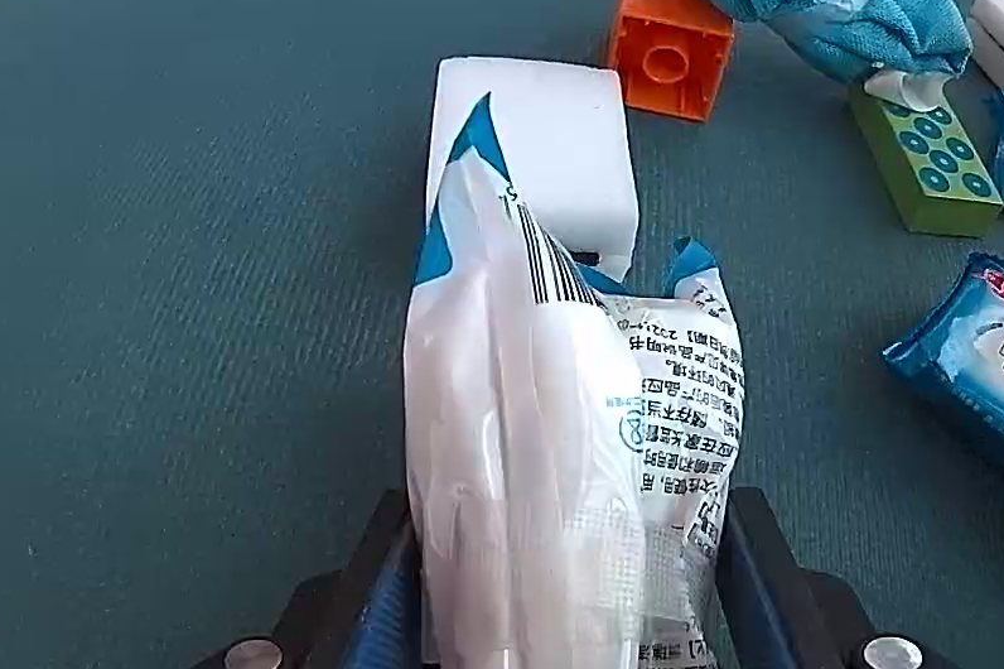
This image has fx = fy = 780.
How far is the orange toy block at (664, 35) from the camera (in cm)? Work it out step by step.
True size ≈ 3.3 cm
Edges: (614, 24), (730, 51)
Apparent size = sqrt((730 - 614)^2 + (51 - 24)^2) = 119 px
Depth = focal length * true size / apparent size = 780 * 3.3 / 119 = 21.6 cm
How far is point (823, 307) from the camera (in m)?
0.184
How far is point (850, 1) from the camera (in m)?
0.198
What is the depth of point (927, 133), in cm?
21.2
